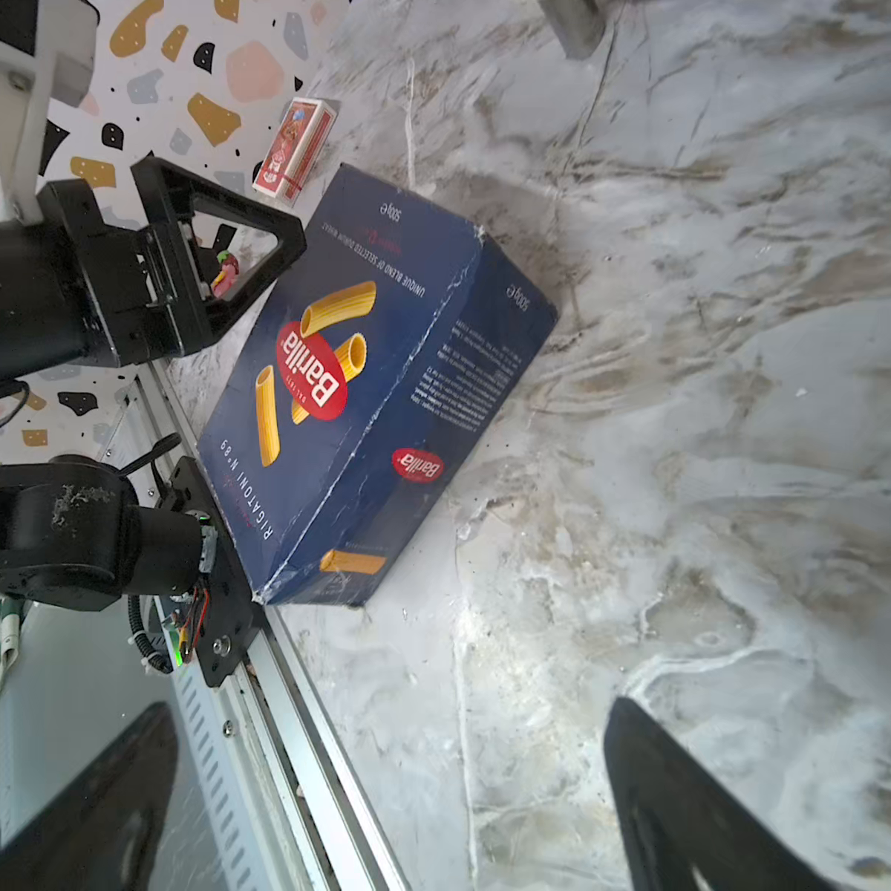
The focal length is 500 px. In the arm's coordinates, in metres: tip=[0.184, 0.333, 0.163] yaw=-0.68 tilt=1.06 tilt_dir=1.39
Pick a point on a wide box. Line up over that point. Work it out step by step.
Wide box: pixel (404, 326)
Where the gripper would land: (634, 701)
Gap right in the picture ≈ -0.050 m
Gap up in the picture ≈ 0.142 m
Picture right, in the arm's axes = (cos(yaw), sin(yaw)) = (cos(-0.68), sin(-0.68)) = (0.778, -0.629)
Picture up, in the arm's axes = (-sin(yaw), cos(yaw)) = (0.629, 0.778)
Move = gap right × picture right + gap up × picture up = -0.050 × (0.778, -0.629) + 0.142 × (0.629, 0.778) = (0.050, 0.142) m
Target = tip + move = (0.184, 0.333) + (0.050, 0.142) = (0.234, 0.475) m
Distance to move = √(0.050² + 0.142²) = 0.151 m
Lined up before the move (within 0.02 m)? 0.151 ≥ 0.02, so no
